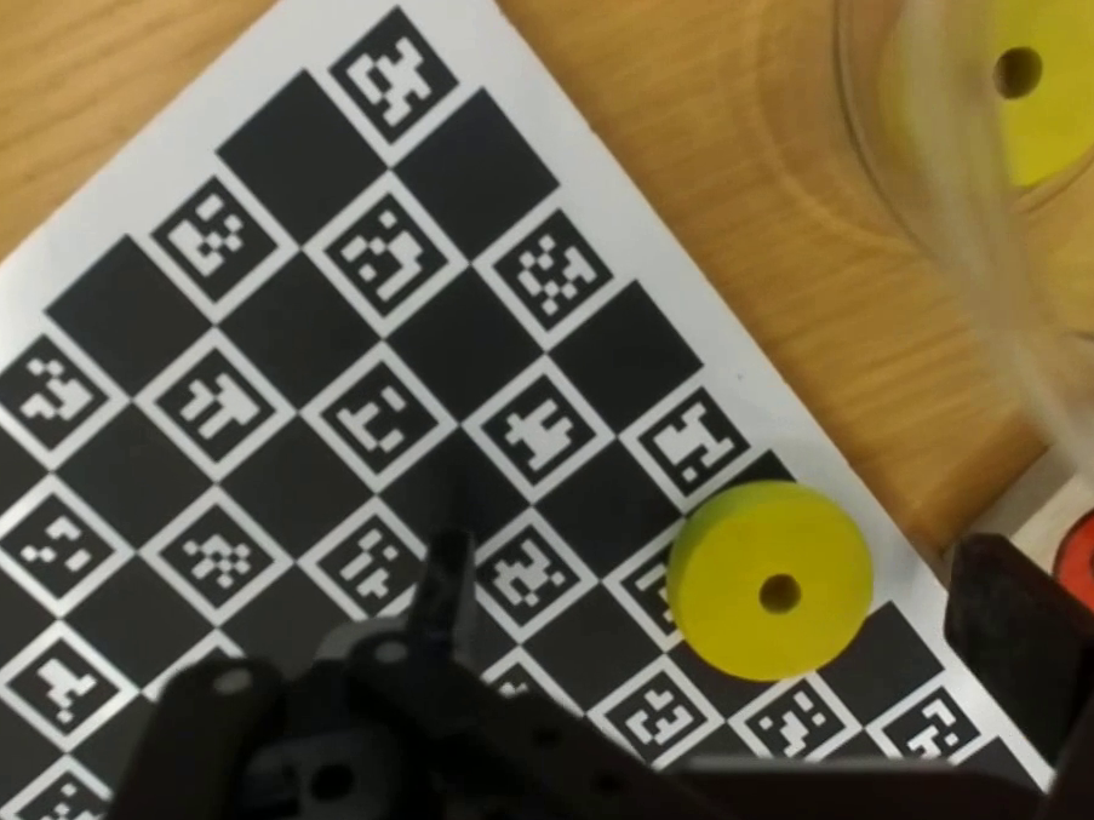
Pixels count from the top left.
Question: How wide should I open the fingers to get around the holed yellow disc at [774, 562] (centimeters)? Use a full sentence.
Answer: From the image, the width of the holed yellow disc at [774, 562] is estimated at 3.7 centimeters.

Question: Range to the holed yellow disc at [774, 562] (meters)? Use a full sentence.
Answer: The camera sees the holed yellow disc at [774, 562] at a depth of 0.156 meters.

